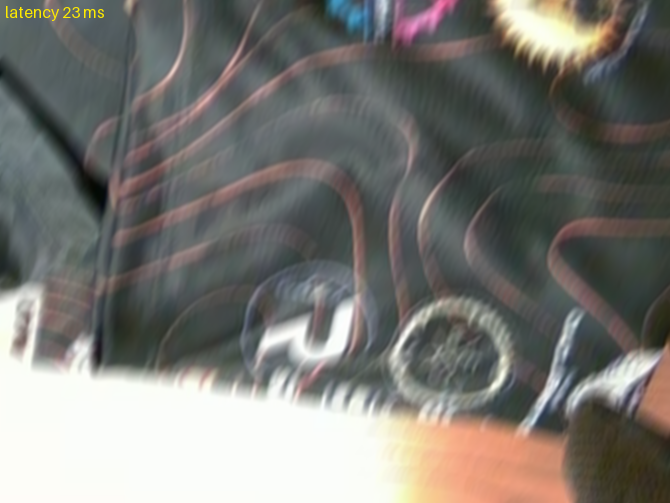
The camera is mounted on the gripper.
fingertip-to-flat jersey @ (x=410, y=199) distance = 12.6 centimeters
